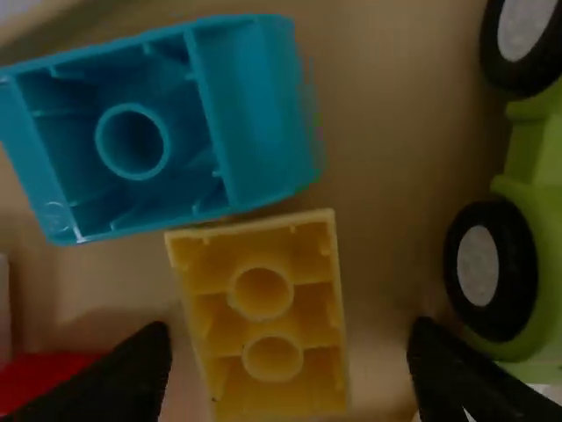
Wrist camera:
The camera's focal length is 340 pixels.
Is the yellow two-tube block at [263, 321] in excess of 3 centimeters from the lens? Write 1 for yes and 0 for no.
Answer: 1
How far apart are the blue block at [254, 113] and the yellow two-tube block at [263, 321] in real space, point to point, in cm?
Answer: Straight line: 4.3 centimeters.
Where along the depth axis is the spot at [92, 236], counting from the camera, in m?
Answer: The spot at [92, 236] sits about 0.066 meters away.
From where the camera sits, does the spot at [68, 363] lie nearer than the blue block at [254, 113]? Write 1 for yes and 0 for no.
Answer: 0
